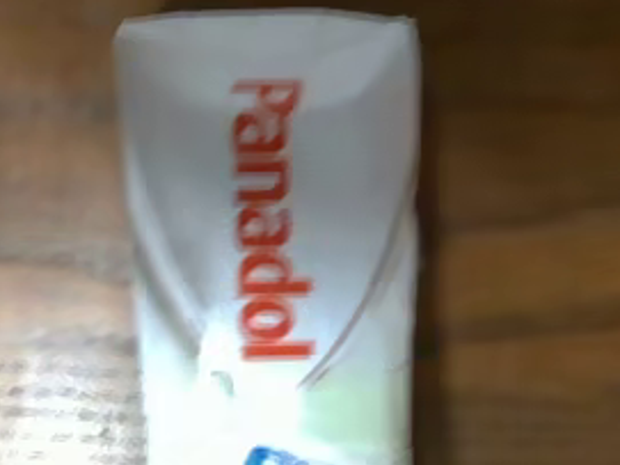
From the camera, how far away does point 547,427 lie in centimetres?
16.8

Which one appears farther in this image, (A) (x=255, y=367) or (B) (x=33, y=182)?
(B) (x=33, y=182)

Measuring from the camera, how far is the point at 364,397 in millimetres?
127

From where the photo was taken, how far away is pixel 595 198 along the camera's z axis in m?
0.155

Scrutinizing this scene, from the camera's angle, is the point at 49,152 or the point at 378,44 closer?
the point at 378,44

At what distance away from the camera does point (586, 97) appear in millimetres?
149

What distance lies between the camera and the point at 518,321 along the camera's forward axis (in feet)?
0.527

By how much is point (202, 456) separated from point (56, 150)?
0.065 meters

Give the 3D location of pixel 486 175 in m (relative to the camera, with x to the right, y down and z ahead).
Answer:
(0.036, -0.012, 0.152)

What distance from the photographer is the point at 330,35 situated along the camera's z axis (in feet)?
0.394

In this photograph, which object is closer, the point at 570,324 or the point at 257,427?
the point at 257,427

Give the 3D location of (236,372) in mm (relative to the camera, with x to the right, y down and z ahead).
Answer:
(-12, 23, 125)

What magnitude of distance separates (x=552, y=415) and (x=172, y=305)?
0.301 feet

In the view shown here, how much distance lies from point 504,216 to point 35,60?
99 mm

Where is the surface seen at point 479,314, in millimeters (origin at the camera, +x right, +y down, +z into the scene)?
(36, 17, 160)

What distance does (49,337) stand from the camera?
15.5cm

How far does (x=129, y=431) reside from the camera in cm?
16.1

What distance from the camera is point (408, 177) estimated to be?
12.3 cm

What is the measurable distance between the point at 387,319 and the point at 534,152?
0.052 metres

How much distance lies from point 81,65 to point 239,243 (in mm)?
52

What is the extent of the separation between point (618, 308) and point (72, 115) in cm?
12.0
